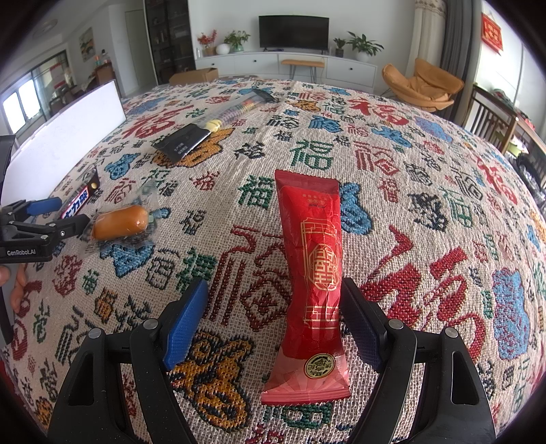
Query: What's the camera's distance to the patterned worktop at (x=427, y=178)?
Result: 18.5 centimeters
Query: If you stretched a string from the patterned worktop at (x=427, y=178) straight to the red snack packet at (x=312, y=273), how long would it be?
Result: 19.7 centimeters
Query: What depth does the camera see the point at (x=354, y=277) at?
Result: 12.0 centimeters
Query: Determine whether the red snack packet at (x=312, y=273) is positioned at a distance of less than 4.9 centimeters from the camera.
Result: no
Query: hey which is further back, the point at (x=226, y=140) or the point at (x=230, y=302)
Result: the point at (x=226, y=140)
